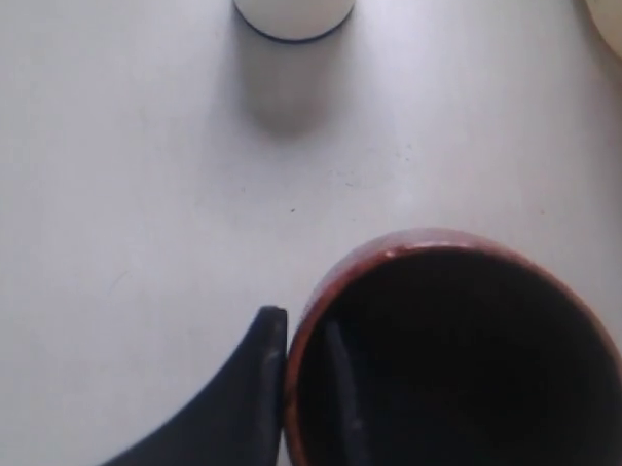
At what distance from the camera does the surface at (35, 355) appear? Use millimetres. 183
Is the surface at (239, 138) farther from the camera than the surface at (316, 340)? Yes
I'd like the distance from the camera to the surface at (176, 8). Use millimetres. 212
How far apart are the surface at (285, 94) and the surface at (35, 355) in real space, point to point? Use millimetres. 134
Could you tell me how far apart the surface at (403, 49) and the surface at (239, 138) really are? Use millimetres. 78
